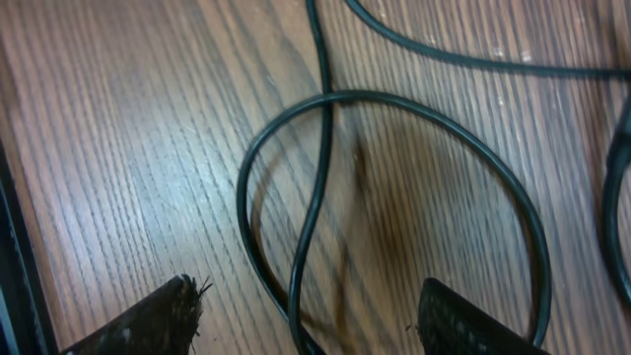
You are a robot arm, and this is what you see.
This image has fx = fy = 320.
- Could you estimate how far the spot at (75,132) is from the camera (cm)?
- 18.3 centimeters
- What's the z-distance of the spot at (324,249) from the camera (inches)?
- 6.1 inches
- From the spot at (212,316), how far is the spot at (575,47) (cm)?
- 20.8 centimeters
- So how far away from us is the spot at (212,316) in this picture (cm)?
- 17.2 centimeters
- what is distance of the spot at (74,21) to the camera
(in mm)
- 177 millimeters
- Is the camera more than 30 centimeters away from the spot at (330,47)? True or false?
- false
